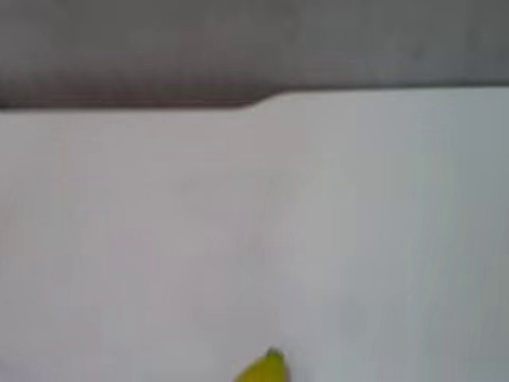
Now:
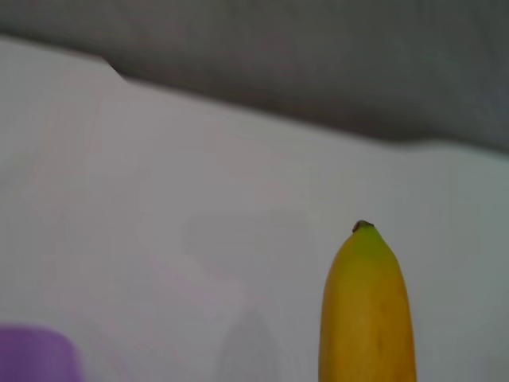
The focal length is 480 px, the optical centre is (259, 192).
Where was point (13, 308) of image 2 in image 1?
out of view
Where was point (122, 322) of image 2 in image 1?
[13, 341]
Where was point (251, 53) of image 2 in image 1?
[87, 47]
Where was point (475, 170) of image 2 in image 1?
[310, 107]
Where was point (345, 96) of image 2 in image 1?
[187, 66]
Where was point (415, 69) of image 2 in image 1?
[232, 28]
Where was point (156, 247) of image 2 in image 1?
[32, 264]
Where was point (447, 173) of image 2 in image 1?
[285, 118]
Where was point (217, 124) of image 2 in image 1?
[73, 126]
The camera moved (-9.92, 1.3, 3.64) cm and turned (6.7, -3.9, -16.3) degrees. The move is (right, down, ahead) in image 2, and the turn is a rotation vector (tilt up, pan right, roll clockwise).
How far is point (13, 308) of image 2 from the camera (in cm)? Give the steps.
Match in image 1: out of view, so can't triangulate
Depth ~ 34.4 cm
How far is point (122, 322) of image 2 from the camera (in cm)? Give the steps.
Match in image 1: (13, 341)
Lens distortion: small
Corrected for the turn = (13, 341) rotated by (-6.7, 3.9, 16.3) degrees = (6, 326)
Disparity in x = 6 - 122 = -116 px
Pixels from centre = 6 - 259 = -253 px
Depth = (focal length * move right - pixels from centre * move ahead) / disparity = (480 * (-9.92) - (-253) * 3.64) / (-116) = (-4761.6 - (-920.92)) / (-116) = -3840.68 / (-116) = 33.1 cm
